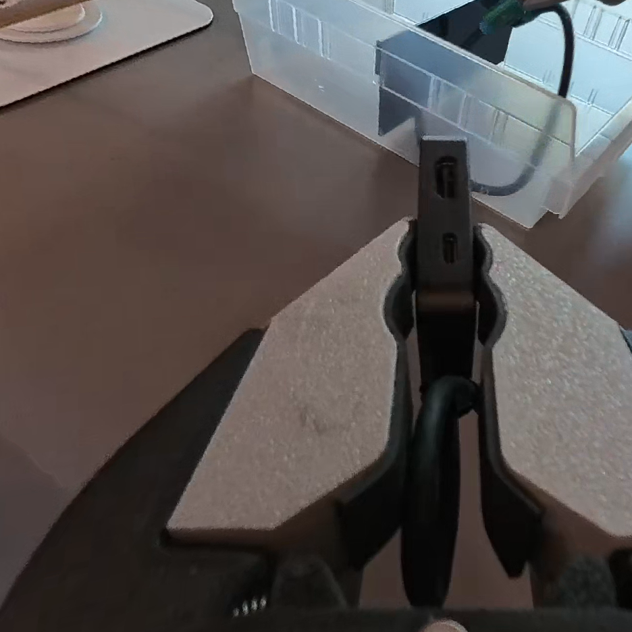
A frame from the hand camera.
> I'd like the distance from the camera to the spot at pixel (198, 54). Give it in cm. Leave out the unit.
47.5
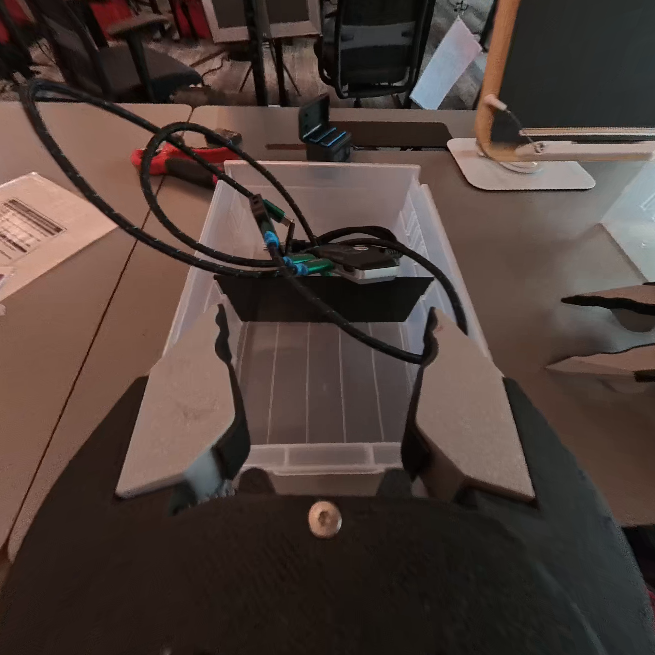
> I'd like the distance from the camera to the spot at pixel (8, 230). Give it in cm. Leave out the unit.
36.9
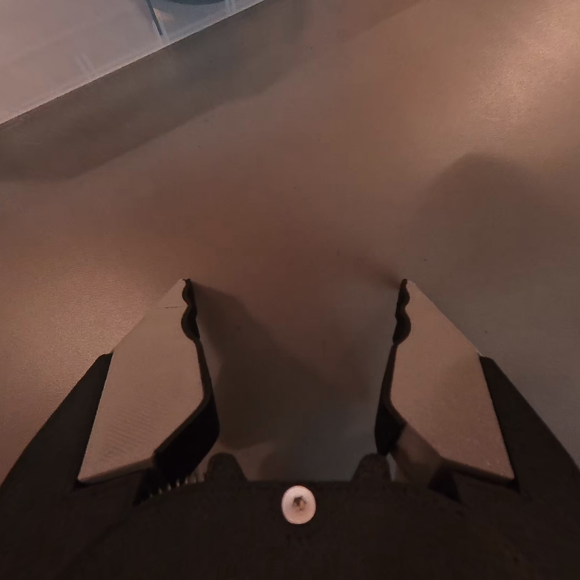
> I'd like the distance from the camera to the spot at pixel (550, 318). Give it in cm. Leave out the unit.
14.5
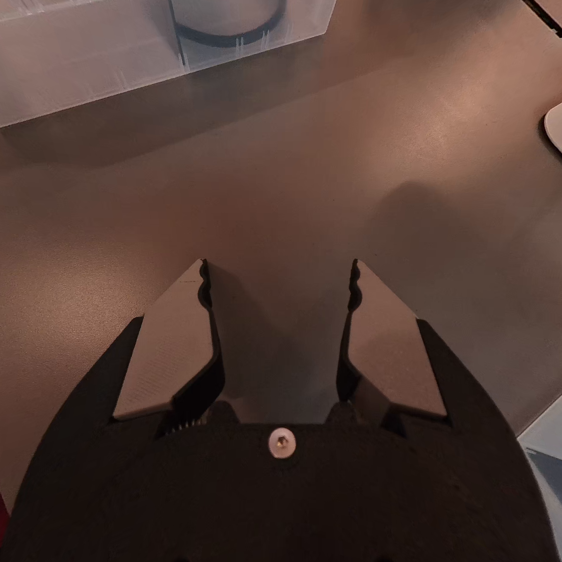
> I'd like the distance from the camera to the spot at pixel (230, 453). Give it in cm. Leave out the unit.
4.8
